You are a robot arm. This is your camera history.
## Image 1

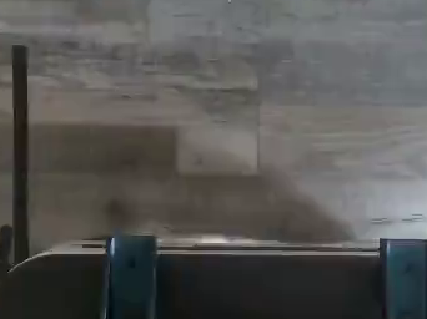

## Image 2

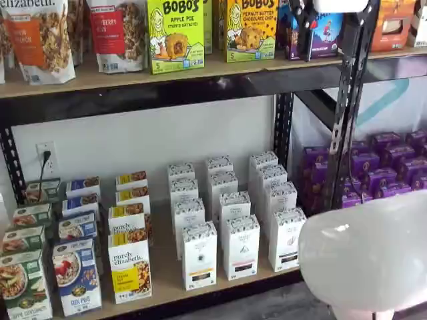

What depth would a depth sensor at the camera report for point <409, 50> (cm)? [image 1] 98.6
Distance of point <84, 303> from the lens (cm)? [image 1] 63.8
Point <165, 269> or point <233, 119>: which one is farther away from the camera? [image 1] point <233, 119>
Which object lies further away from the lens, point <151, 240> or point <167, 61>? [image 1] point <167, 61>
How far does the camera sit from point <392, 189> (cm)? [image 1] 98.8
